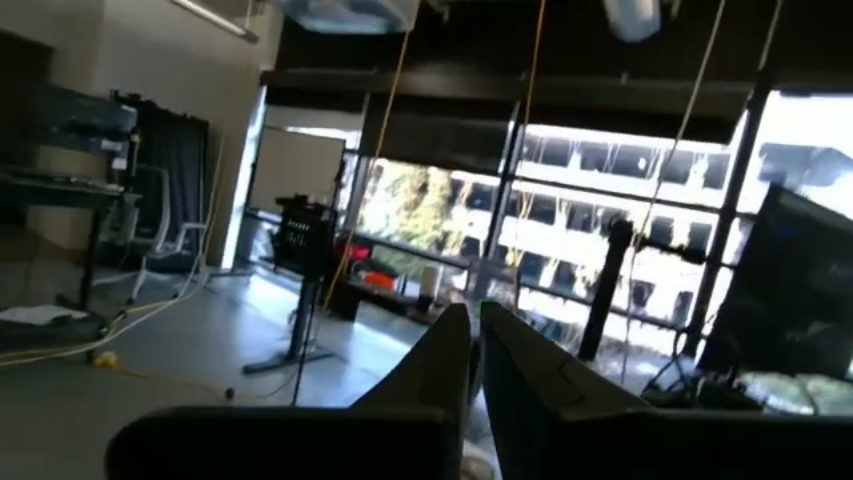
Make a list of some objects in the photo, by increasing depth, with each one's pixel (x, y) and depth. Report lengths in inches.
- black computer monitor: [787, 307]; 36.1 in
- yellow plug: [108, 360]; 95.8 in
- black computer monitor: [63, 118]; 100.5 in
- black monitor stand: [301, 243]; 106.2 in
- black desk: [348, 294]; 109.1 in
- orange object: [376, 279]; 113.0 in
- black window shade: [655, 115]; 113.4 in
- black window shade: [447, 135]; 138.3 in
- black curtain: [176, 143]; 149.1 in
- gray office chair: [159, 247]; 152.4 in
- white whiteboard: [288, 164]; 160.2 in
- black window shade: [295, 98]; 162.3 in

